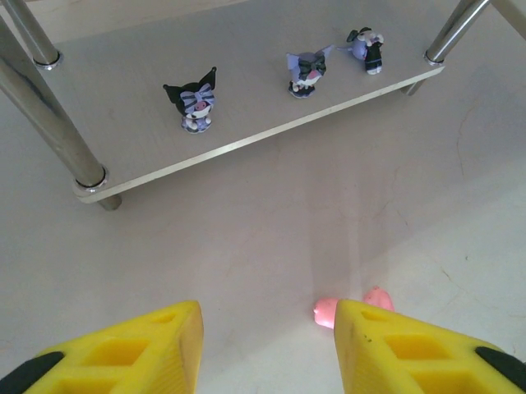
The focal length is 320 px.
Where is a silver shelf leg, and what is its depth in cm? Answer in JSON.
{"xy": [22, 84], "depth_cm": 18.8}
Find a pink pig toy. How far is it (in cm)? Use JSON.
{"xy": [376, 297], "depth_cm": 34.6}
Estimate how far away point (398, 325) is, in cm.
7.3
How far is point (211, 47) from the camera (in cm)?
39.6
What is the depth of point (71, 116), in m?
0.332
